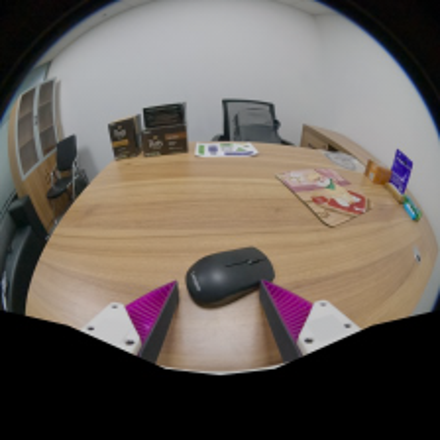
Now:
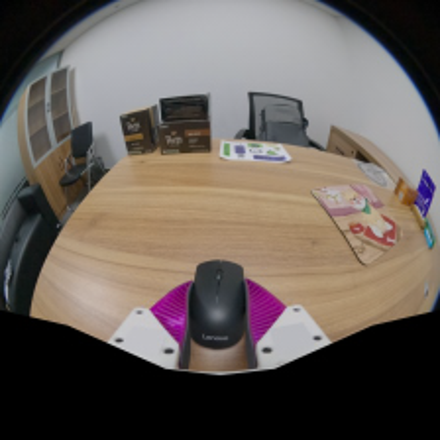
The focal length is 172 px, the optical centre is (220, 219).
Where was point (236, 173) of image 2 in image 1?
[209, 166]
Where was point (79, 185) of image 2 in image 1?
[64, 198]
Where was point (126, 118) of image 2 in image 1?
[114, 126]
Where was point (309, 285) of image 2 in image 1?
[275, 240]
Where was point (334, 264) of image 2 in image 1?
[298, 225]
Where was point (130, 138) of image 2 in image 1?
[117, 144]
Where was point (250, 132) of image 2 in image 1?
[225, 137]
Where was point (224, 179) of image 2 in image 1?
[199, 171]
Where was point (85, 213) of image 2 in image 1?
[80, 206]
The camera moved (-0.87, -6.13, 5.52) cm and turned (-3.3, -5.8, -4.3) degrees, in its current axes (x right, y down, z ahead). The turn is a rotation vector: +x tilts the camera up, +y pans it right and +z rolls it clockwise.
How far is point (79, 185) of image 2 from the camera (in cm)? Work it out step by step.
Match in image 1: (64, 198)
Lens distortion: too large to triangulate
Depth by eye ≈ 158.1 cm
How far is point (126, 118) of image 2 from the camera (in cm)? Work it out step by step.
Match in image 1: (114, 126)
Lens distortion: too large to triangulate
Depth by eye ≈ 38.2 cm
